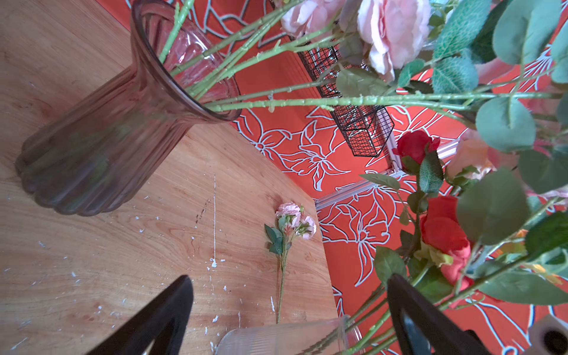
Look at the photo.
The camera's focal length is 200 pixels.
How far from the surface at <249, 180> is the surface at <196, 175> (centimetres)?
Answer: 18 centimetres
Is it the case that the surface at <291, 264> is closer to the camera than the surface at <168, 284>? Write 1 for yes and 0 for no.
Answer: 0
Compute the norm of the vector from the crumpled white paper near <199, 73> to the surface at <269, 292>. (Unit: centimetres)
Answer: no crumpled white paper visible
